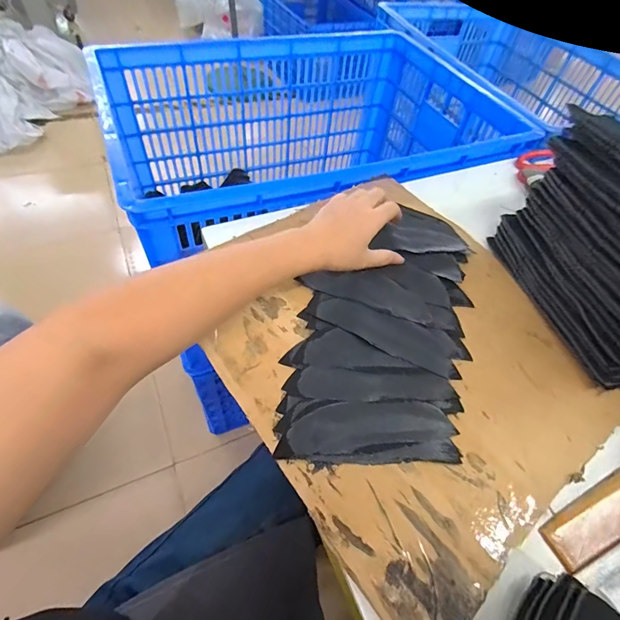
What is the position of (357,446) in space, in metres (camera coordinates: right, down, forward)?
(0.039, 0.112, 0.302)

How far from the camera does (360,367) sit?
1.116 feet

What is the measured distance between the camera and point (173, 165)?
0.857m

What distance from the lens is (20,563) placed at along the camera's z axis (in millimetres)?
753

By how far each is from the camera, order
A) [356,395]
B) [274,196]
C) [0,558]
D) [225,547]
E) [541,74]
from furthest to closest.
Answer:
1. [541,74]
2. [0,558]
3. [274,196]
4. [225,547]
5. [356,395]

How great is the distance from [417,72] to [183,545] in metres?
0.962

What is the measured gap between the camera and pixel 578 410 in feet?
1.105

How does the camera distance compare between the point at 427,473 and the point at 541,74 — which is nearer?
the point at 427,473

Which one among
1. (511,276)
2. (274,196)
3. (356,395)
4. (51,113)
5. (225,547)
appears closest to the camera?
(356,395)

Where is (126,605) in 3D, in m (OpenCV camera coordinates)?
(-0.175, 0.282, 0.350)

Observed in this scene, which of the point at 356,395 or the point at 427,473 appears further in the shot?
the point at 356,395

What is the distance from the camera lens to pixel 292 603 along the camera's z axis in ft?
1.340

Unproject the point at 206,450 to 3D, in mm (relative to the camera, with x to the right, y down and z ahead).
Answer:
(-290, 396, 1033)

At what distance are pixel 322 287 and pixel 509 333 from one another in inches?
8.01

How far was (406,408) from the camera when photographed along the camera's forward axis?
32.2 cm

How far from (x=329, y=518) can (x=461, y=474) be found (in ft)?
0.370

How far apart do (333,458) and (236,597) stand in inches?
8.11

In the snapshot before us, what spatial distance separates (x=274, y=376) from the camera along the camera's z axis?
1.098ft

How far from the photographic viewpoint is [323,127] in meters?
0.933

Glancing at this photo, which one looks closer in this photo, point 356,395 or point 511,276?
point 356,395

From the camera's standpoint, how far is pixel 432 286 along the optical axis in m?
0.400

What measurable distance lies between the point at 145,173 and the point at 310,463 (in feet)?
2.602

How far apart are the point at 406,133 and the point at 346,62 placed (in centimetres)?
22.0
